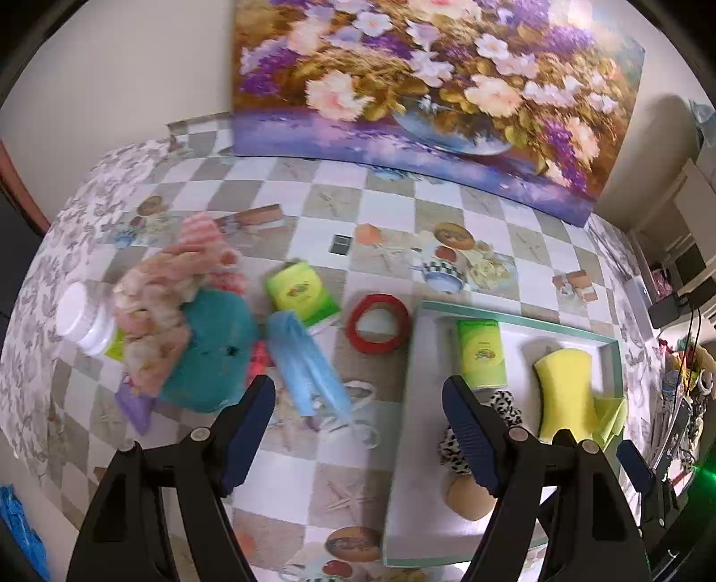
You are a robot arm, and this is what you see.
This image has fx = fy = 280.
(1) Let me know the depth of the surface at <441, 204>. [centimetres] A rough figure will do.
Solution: 33 cm
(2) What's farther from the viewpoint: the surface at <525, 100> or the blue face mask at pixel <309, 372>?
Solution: the surface at <525, 100>
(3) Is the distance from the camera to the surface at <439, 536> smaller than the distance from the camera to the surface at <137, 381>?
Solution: no
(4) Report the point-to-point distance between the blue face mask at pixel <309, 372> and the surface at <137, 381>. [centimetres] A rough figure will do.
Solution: 12 cm
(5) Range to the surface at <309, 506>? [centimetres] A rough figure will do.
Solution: 18 cm
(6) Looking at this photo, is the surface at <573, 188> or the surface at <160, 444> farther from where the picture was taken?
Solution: the surface at <573, 188>
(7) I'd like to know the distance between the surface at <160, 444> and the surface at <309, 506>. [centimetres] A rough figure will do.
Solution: 15 cm
